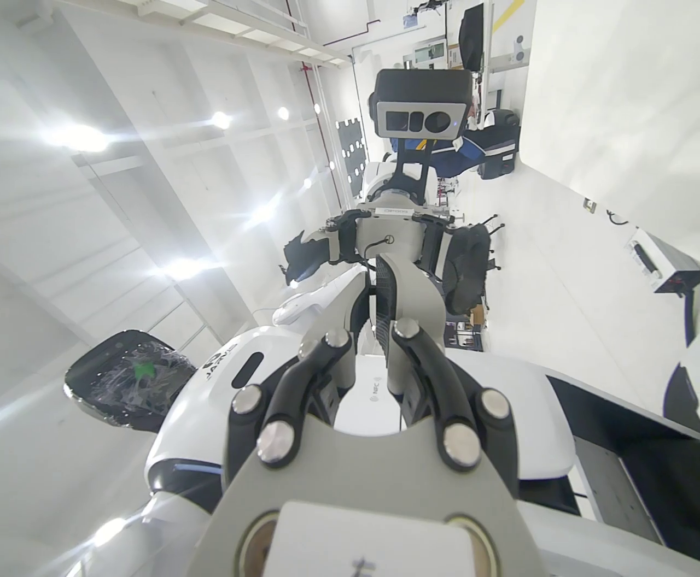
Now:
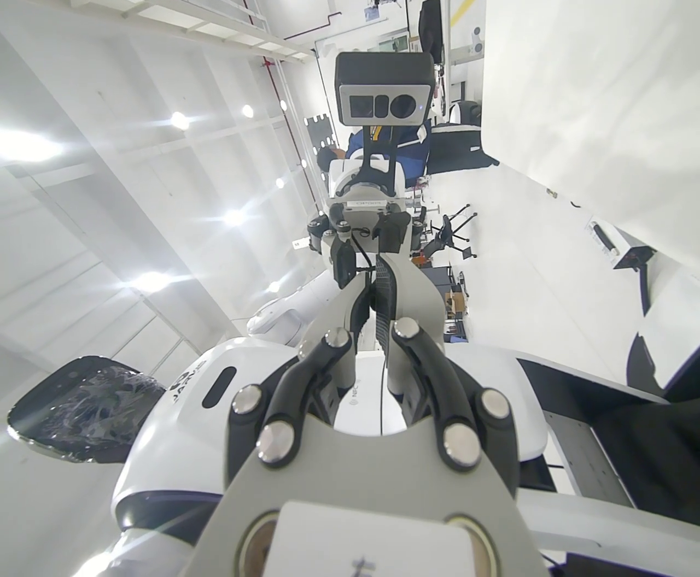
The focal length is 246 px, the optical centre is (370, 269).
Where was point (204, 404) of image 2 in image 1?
[233, 384]
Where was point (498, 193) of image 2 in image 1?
[529, 205]
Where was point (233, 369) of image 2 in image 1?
[260, 355]
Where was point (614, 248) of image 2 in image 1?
[656, 271]
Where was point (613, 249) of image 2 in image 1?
[655, 271]
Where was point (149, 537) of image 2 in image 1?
[175, 501]
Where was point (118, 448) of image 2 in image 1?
[151, 417]
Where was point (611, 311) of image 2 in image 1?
[648, 338]
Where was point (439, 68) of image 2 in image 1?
[478, 75]
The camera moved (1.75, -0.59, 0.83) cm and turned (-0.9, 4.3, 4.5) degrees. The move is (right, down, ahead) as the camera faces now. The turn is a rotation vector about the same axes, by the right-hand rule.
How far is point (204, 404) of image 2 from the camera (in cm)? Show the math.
In image 1: (233, 384)
Lens distortion: small
With the camera's turn undone = (233, 384) rotated by (0.9, -4.3, -4.5) degrees = (219, 396)
Parallax in x = 219 - 204 = 15 px
Pixels from centre = 219 - 370 = -151 px
Depth = (focal length × move right - pixels from centre × move ahead) / parallax = (246 × 1.75 - (-151) × 0.83) / 15 = (430.5 - (-125.33)) / 15 = 555.83 / 15 = 37.1 cm
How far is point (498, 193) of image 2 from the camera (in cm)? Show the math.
In image 1: (529, 205)
Lens distortion: small
With the camera's turn undone = (529, 205) rotated by (0.9, -4.3, -4.5) degrees = (499, 193)
Parallax in x = 499 - 498 = 1 px, too small to triangulate
Depth by eye ≈ 238.3 cm
